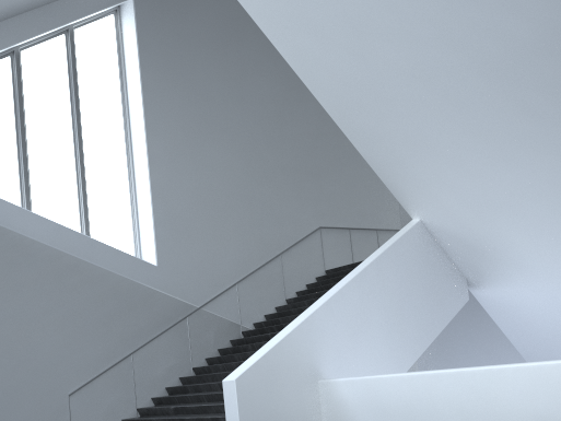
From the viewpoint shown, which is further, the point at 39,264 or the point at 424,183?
the point at 39,264

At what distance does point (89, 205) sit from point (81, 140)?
1.34m

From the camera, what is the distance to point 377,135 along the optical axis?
51.1ft

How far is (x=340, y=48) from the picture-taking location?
13861 millimetres

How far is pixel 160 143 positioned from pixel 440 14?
10754mm

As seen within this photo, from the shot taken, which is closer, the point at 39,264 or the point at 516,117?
the point at 516,117

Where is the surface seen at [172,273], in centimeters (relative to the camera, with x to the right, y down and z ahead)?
(-228, 135, 2083)

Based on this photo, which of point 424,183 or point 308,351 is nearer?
point 308,351

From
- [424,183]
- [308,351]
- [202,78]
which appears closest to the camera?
[308,351]

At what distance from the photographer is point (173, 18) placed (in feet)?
72.9

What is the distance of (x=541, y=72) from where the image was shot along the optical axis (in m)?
11.2

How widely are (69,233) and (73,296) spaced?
1237mm

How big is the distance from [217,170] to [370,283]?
7418 millimetres

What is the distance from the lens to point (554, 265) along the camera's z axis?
1562 cm

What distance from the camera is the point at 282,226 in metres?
23.5

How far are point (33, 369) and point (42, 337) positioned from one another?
61 cm

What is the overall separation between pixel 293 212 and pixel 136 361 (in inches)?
235

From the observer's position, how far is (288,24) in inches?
561

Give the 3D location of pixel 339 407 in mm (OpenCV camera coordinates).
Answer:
(836, 2786, 13647)

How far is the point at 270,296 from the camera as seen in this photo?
74.6ft

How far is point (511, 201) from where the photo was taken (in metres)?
14.6

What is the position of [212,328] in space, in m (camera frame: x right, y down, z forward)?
(-1.47, 2.58, 21.34)

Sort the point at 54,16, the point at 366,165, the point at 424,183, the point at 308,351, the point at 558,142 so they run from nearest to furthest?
the point at 558,142
the point at 308,351
the point at 424,183
the point at 54,16
the point at 366,165
